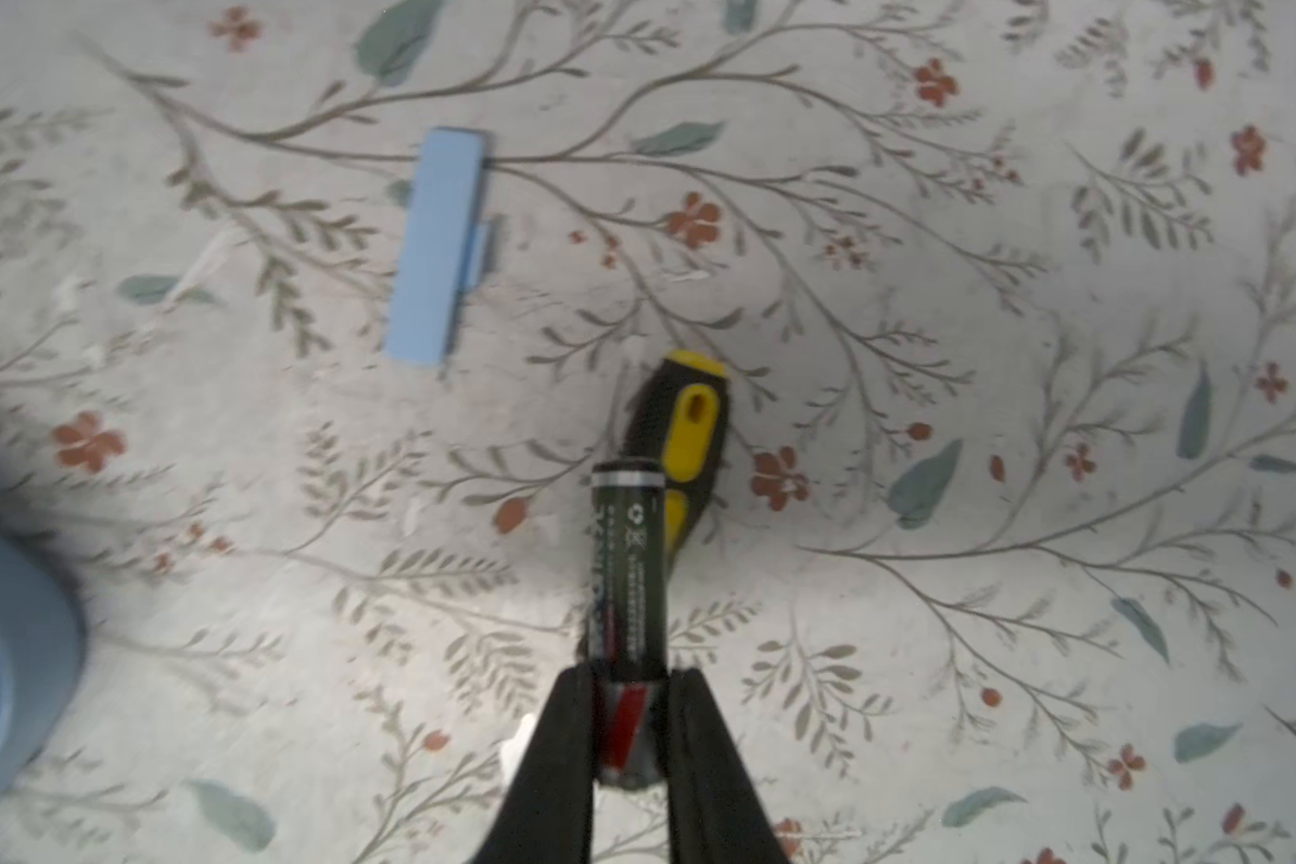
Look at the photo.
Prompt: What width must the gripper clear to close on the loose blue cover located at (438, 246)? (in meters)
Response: About 0.023 m, judging by the image.

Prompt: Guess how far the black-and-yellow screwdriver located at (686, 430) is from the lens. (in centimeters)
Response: Close to 13.3 cm.

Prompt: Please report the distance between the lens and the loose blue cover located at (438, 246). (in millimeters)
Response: Roughly 141 mm from the viewpoint.

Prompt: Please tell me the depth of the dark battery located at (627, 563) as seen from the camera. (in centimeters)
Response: I'd estimate 9.5 cm.

